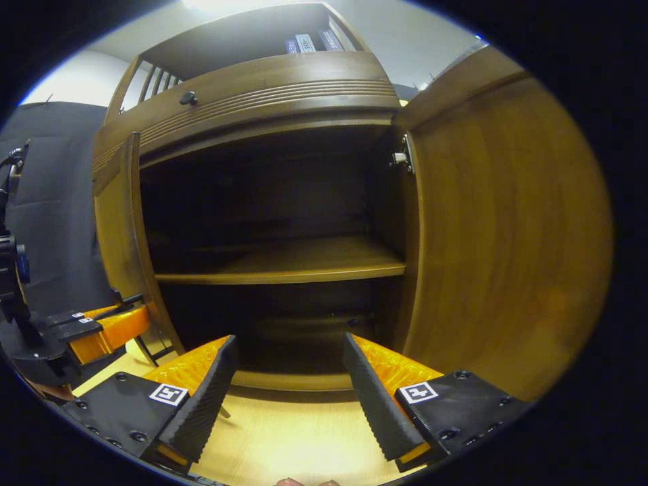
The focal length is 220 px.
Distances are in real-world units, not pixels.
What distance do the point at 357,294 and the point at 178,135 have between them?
640 mm

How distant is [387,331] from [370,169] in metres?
0.375

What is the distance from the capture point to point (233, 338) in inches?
5.21

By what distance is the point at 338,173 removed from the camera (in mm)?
554

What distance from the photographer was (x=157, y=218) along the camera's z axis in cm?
42.9

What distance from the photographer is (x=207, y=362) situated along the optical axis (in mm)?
93

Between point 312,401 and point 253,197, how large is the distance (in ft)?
2.070

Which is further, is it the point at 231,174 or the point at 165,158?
the point at 231,174

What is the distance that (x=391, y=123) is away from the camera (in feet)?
0.772

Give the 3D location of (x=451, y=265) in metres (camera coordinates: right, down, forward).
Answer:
(0.122, 0.023, 0.178)

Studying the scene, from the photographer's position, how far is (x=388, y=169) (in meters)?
0.311

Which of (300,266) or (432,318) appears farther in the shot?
(300,266)

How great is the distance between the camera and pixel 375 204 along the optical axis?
0.432 m

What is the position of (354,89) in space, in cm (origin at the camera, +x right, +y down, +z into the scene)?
(5.0, -22.5, 21.1)

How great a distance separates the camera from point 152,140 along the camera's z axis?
21.0cm

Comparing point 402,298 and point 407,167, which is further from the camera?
point 402,298

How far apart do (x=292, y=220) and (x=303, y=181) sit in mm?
127

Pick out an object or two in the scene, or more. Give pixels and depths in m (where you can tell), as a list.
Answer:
- worktop [288,439]
- shoe cabinet [261,88]: 0.207 m
